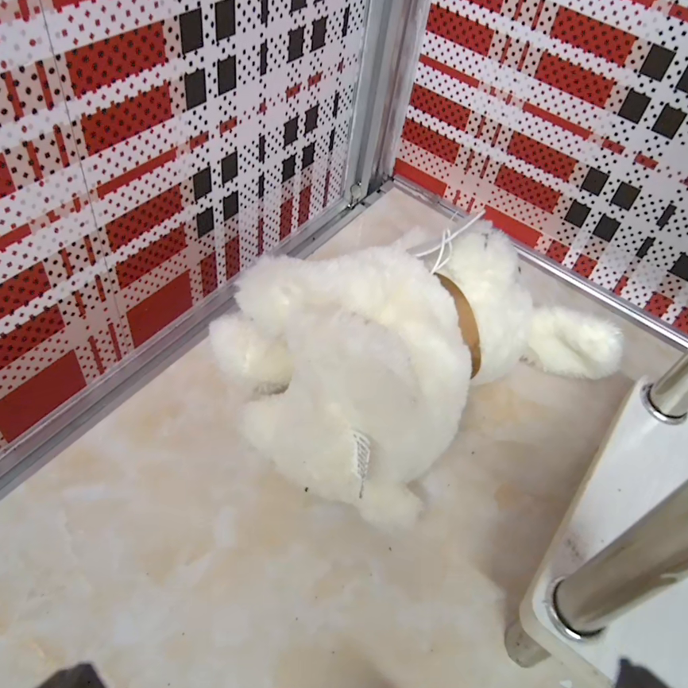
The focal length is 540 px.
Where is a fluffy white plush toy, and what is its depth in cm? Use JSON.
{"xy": [362, 340], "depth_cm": 27.8}
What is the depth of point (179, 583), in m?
0.31
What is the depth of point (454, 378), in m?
0.32
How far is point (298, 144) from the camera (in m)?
0.50
